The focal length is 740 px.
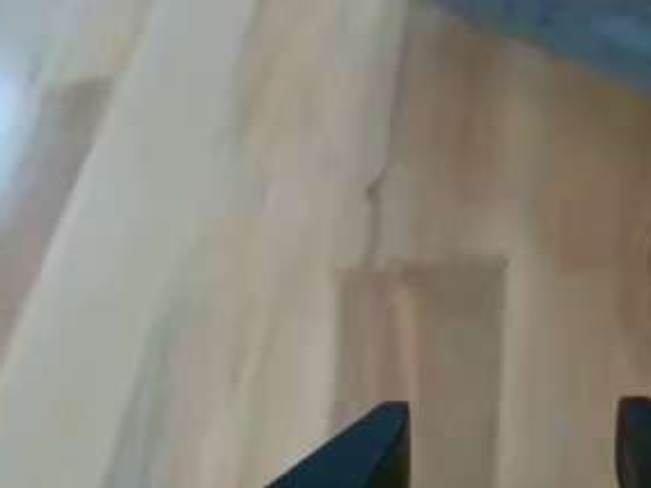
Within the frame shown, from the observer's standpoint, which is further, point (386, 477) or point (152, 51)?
point (152, 51)

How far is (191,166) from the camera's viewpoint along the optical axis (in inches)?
8.76

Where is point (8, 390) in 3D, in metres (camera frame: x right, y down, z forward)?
(-0.078, 0.037, 0.198)

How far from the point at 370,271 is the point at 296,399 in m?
0.034

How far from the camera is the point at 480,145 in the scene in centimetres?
18.4

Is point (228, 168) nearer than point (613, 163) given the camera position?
No

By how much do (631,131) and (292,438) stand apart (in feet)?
0.341

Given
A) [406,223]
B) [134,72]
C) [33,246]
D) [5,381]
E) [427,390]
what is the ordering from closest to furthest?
[427,390] < [406,223] < [5,381] < [33,246] < [134,72]

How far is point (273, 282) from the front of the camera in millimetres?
184

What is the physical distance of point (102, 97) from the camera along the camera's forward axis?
0.261 metres

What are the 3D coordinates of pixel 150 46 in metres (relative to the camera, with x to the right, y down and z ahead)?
(-0.057, -0.065, 0.267)

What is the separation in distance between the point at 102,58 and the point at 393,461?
225mm

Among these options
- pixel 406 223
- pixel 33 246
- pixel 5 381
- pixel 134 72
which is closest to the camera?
pixel 406 223

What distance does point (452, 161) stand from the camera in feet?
0.604

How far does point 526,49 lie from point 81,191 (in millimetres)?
135

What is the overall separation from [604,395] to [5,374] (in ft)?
0.491

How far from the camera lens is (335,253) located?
7.17 inches

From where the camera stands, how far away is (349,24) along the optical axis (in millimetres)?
233

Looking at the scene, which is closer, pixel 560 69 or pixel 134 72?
pixel 560 69

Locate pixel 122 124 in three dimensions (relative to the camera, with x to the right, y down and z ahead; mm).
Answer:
(-61, -36, 247)

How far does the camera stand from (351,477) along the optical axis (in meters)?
0.077

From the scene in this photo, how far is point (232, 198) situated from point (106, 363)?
0.175 feet

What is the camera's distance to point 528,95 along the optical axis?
0.614 ft
